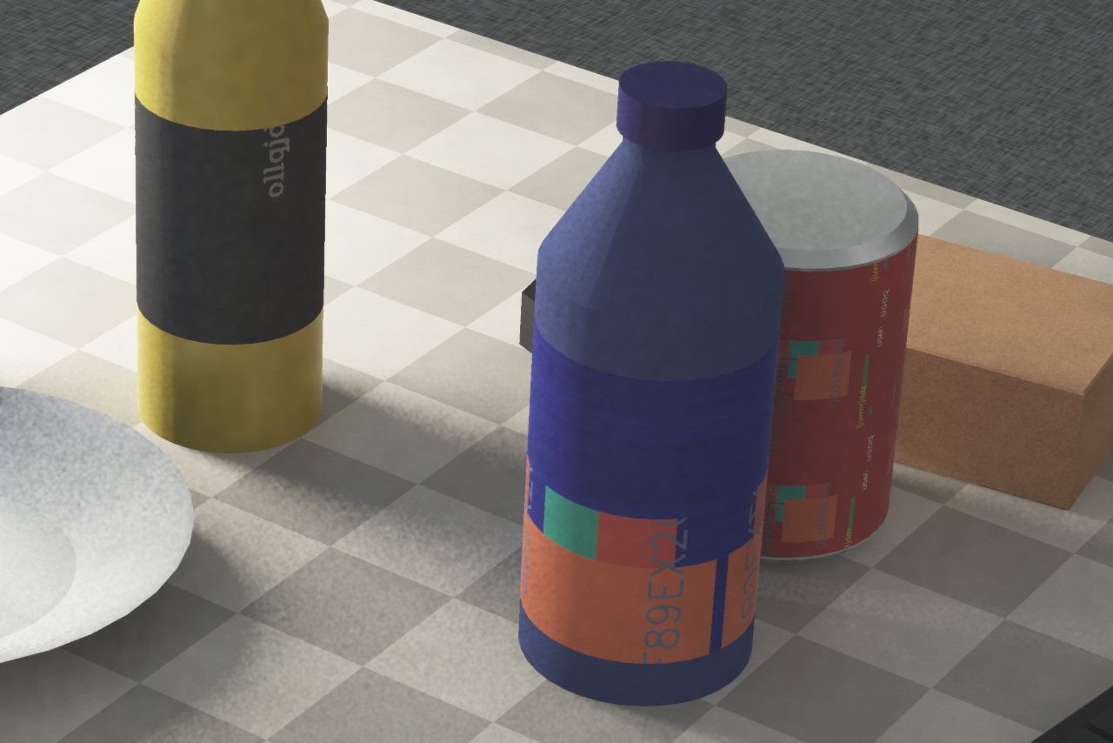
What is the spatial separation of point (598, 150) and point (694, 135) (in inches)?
15.02

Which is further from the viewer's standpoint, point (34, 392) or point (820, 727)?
point (34, 392)

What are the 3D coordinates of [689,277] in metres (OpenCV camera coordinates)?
(0.036, -0.026, 1.038)

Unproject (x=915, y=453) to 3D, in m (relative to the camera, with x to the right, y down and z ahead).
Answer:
(0.116, 0.027, 1.222)

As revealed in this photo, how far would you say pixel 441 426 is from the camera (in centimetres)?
123.3

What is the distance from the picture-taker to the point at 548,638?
1104mm

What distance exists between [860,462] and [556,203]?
252 mm

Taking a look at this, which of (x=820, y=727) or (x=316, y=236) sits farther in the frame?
(x=316, y=236)

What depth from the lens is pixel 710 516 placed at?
1.07m

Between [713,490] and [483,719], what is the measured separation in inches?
3.77

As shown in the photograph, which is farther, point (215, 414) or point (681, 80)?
point (215, 414)

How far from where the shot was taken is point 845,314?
3.692 ft

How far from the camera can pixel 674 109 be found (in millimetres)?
1027

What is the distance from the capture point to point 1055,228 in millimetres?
1375

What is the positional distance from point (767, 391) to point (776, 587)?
0.11 metres

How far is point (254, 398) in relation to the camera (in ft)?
3.95

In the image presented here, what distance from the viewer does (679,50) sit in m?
3.19
